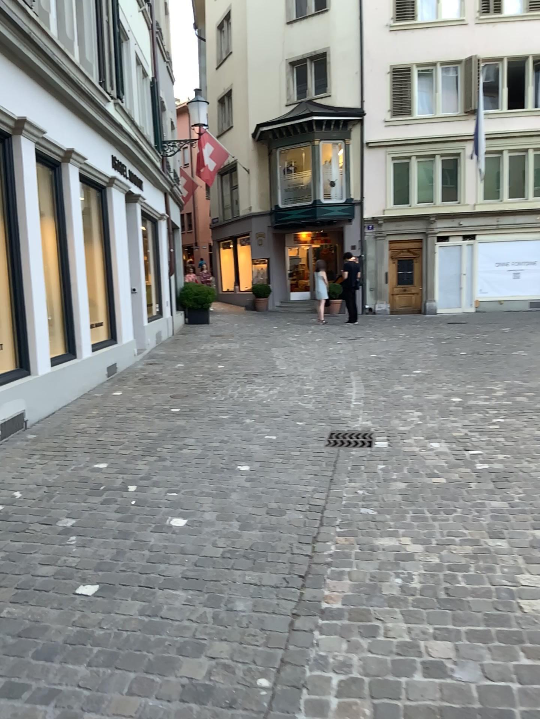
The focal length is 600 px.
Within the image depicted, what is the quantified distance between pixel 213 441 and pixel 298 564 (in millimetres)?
2050

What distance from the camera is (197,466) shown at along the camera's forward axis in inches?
161

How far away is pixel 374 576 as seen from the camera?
2.60 metres

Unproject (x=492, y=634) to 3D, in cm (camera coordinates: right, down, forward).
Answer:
(79, 101, 213)

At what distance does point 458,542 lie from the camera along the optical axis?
9.36ft

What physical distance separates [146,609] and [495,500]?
1.99m

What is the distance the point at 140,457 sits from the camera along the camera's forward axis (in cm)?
426

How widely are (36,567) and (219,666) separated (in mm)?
1116

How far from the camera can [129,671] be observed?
6.56 ft

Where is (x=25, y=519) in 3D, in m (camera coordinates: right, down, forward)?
(-1.31, 0.90, 3.22)

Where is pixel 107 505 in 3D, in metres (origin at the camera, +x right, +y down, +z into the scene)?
(-0.92, 0.87, 3.39)

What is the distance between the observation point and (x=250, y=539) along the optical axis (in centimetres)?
298

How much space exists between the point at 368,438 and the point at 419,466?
0.71m

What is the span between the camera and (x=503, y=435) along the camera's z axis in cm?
447

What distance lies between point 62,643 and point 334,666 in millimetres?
976

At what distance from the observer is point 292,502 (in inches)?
136

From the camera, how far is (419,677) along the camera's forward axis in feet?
6.33
